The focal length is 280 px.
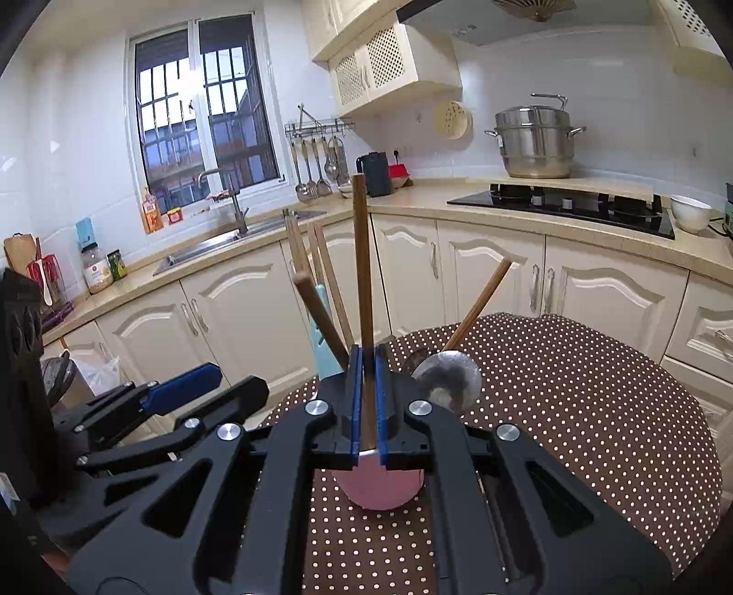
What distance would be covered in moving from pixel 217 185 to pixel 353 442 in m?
1.623

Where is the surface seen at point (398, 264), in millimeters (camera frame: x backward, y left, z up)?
(-1174, -123, 77)

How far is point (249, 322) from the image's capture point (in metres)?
1.027

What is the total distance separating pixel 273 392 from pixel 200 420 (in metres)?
1.205

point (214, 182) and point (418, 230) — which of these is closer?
point (418, 230)

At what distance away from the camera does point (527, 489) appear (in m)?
0.042

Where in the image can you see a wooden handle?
[362, 256]

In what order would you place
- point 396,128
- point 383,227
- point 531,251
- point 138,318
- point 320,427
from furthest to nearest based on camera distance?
point 396,128 → point 383,227 → point 138,318 → point 531,251 → point 320,427

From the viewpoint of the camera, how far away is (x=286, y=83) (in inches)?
51.86

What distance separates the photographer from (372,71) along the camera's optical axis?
113.5 cm

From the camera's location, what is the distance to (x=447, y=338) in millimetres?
392

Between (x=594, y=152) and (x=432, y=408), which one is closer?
(x=432, y=408)

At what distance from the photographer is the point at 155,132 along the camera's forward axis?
3.558 feet

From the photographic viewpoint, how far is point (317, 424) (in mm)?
71

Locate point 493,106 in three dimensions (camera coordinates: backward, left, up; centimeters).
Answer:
(-100.2, -55.9, 79.4)

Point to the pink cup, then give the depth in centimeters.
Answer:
(377, 485), 16.4 centimeters

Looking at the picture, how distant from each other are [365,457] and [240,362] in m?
1.062

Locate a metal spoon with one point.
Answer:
[451,379]

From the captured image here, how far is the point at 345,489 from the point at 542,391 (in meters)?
0.233

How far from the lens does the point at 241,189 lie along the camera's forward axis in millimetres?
1440
